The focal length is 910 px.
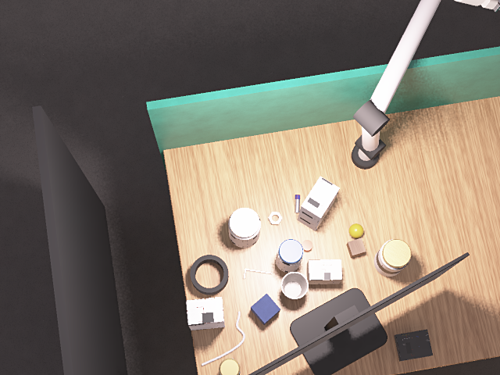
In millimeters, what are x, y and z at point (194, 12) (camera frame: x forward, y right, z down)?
(3280, -198, -631)

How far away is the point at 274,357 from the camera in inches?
93.92

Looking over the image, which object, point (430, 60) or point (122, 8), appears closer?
point (430, 60)

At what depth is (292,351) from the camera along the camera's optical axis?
77.02 inches

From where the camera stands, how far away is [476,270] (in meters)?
2.448

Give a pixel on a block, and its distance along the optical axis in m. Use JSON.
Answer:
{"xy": [355, 248], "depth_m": 2.421}

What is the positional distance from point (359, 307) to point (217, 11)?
1353mm

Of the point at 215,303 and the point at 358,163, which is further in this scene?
the point at 358,163

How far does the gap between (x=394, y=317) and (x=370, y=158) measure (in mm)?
427

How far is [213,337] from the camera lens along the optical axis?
239.7 centimetres

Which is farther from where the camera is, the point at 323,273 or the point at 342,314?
the point at 323,273

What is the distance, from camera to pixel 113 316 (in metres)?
2.840

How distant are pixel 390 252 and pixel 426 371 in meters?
0.822

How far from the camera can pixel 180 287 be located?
9.956ft

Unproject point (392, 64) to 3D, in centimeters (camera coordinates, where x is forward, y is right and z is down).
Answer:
(211.0, 33.0, -28.5)

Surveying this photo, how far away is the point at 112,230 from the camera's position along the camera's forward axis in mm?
3079

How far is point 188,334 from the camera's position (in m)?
2.997

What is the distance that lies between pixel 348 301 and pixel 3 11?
170.8cm
